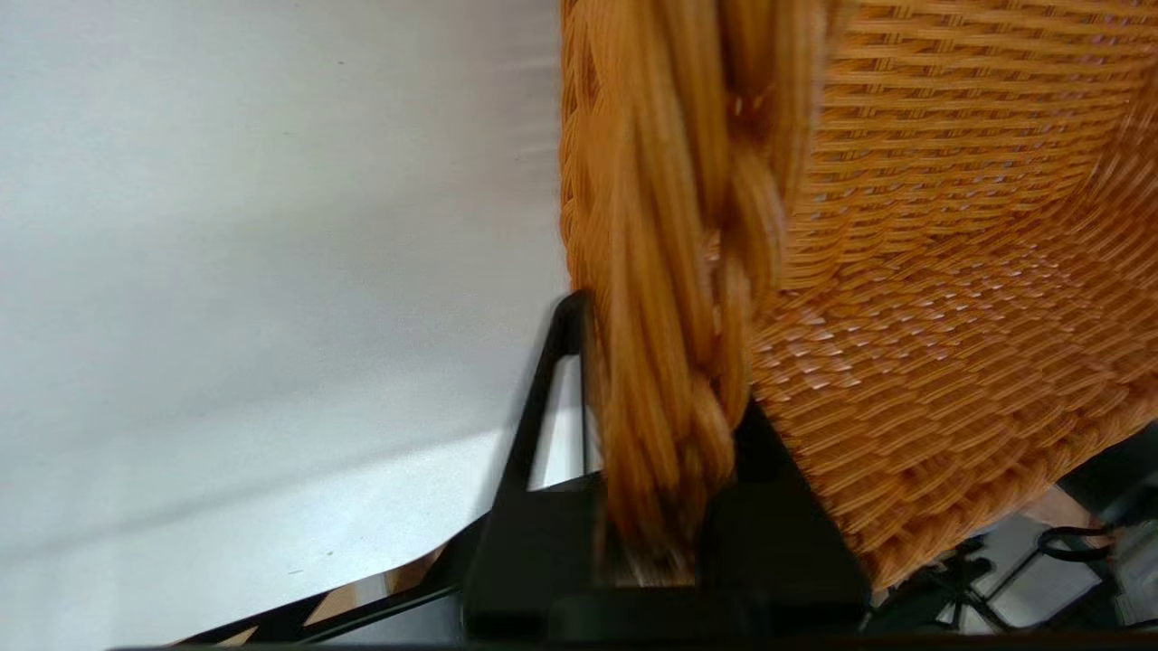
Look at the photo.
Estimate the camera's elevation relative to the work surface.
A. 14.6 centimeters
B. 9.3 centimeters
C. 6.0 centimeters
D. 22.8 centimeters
A.
